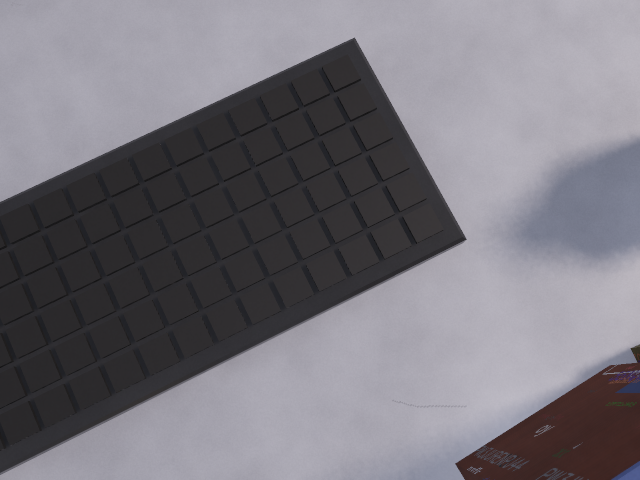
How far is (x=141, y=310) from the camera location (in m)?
0.372

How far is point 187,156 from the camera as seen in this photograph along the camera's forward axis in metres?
0.389

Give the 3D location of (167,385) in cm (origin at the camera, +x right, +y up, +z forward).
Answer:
(-7.7, -7.4, 36.8)

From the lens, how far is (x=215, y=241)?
0.379m

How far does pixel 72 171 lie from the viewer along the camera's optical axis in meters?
0.390

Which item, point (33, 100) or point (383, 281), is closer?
point (383, 281)

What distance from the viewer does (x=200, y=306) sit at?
1.231 feet

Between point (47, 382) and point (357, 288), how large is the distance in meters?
0.164

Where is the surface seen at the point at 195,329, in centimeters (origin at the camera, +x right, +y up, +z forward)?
(-6.3, -4.6, 37.0)

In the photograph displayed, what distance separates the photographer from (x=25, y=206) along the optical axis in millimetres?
383

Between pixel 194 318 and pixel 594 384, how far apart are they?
0.666ft

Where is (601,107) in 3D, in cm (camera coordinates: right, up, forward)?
(16.0, 7.5, 41.2)

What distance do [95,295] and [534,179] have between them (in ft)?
0.803

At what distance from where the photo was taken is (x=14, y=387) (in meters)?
0.364

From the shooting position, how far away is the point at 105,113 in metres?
0.412

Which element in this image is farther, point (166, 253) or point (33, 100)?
point (33, 100)

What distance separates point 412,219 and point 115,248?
0.512 feet

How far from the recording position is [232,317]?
37.1 centimetres

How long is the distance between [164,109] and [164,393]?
0.158m

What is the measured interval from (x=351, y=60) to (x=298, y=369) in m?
0.172
